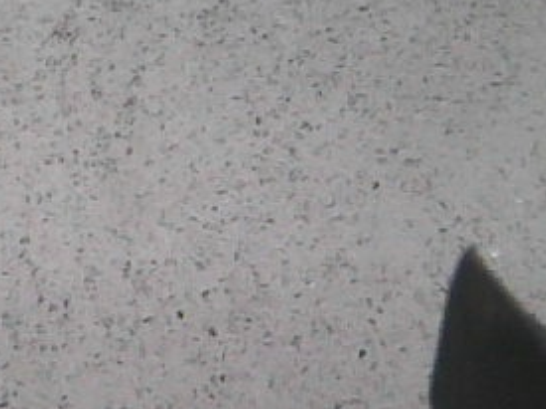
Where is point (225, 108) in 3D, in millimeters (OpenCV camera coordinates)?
(-15, -31, 315)

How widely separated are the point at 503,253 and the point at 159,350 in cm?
10.6

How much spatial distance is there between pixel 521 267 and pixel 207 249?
0.092 m

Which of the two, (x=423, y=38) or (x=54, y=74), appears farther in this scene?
(x=423, y=38)

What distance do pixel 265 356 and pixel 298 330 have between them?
0.041ft

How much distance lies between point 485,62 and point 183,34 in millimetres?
101

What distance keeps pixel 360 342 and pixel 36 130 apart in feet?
0.380

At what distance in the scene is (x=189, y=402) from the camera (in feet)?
0.891

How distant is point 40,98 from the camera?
0.306 m

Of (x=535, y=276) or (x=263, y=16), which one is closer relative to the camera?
(x=535, y=276)

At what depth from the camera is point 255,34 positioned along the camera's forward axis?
32.9 centimetres

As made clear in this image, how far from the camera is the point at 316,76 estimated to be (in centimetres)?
32.6

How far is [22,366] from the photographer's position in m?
0.268

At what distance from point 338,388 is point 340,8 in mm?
132

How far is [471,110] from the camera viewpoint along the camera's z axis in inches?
12.92

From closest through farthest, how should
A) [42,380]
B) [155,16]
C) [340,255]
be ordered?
[42,380] → [340,255] → [155,16]

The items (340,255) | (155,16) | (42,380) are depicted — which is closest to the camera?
(42,380)

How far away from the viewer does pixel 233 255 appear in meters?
0.292

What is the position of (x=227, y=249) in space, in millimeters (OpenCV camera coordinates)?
(-14, 13, 293)

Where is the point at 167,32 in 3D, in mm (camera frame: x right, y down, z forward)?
(-35, -58, 325)

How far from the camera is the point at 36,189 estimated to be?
29.2 centimetres

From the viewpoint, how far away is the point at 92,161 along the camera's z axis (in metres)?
0.299

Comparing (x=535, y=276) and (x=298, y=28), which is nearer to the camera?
(x=535, y=276)
